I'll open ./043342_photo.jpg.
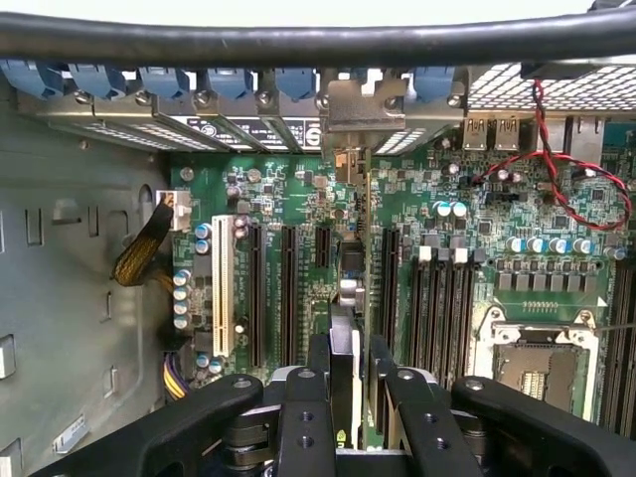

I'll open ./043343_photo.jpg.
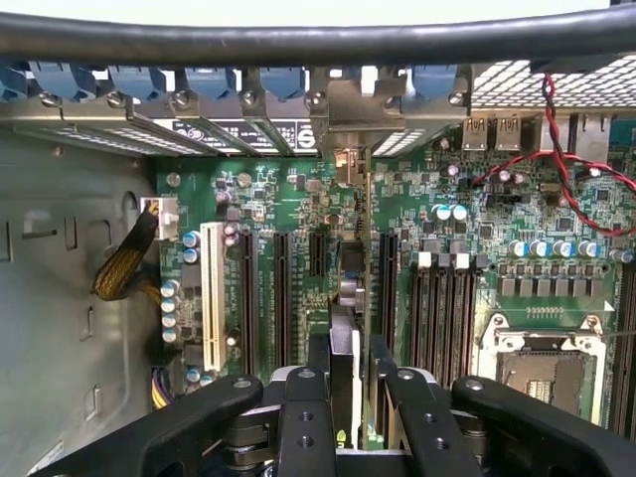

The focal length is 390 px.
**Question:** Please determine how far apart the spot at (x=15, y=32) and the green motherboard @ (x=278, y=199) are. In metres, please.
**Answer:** Straight line: 0.163 metres.

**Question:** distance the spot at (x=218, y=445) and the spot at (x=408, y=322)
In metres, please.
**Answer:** Around 0.163 metres.

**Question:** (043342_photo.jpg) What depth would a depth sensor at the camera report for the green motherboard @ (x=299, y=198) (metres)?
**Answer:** Somewhere near 0.242 metres.

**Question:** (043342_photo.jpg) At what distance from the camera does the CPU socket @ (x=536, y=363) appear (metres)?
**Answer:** Close to 0.244 metres.

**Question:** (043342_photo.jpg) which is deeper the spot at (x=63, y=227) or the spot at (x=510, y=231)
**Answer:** The spot at (x=510, y=231) is more distant.

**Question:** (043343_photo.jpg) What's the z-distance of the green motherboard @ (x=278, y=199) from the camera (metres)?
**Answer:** 0.231 metres.

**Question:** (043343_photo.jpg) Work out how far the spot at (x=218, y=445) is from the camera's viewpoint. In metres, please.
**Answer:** Depth: 0.092 metres.

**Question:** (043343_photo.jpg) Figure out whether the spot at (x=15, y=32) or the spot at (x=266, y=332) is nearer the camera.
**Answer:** The spot at (x=15, y=32) is in front.

